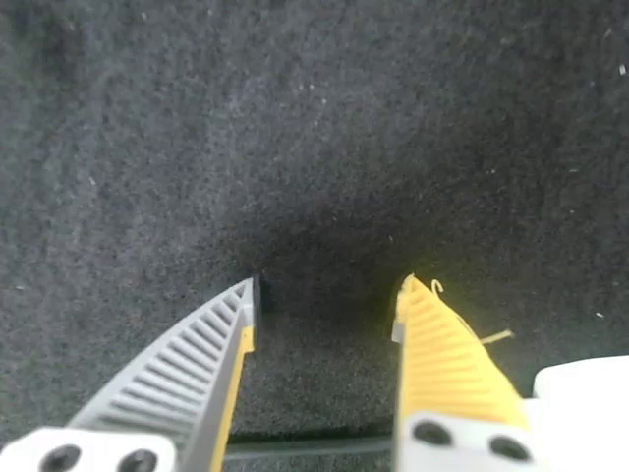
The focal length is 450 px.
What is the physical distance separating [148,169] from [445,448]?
3.25 inches

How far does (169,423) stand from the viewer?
0.243 feet

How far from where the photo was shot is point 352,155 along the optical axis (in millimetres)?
105

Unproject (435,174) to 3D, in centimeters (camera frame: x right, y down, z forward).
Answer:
(3.2, -1.3, 10.8)

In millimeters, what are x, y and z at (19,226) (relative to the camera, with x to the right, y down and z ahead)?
(-68, -1, 108)

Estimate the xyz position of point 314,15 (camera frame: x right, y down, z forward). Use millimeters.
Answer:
(3, -45, 94)

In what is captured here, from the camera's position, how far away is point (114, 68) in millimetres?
96

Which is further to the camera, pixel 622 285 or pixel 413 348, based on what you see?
pixel 622 285

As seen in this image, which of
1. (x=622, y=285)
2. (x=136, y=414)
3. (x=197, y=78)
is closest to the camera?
(x=136, y=414)

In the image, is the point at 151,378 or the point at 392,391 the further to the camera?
the point at 392,391

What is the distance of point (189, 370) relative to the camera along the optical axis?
3.37 inches

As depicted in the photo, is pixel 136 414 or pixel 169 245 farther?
pixel 169 245

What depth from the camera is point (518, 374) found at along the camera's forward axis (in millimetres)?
130

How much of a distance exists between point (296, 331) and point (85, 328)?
5.6cm

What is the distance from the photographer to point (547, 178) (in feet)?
0.359

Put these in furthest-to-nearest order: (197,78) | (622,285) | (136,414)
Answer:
1. (622,285)
2. (197,78)
3. (136,414)

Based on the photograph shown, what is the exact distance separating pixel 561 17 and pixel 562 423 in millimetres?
109

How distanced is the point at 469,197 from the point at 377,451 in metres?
0.081

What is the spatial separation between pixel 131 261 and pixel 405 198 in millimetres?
70

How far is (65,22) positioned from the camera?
9.2 cm

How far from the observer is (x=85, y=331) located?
0.120 m

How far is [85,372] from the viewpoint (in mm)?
125
